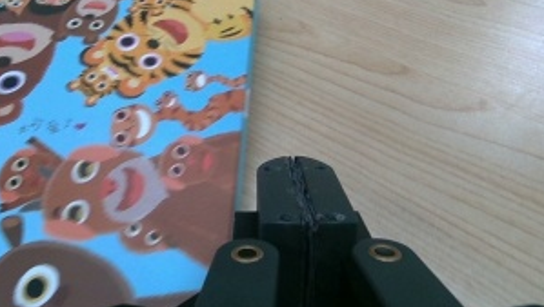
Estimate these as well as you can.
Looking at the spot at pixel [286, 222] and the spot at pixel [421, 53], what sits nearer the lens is the spot at pixel [286, 222].
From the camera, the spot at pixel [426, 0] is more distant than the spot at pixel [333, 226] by 12.1 centimetres.
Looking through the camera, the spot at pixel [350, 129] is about 15.5 centimetres away.
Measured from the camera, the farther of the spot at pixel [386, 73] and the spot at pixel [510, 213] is the spot at pixel [386, 73].
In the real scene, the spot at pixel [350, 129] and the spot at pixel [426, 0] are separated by 8.6 centimetres, point to point.
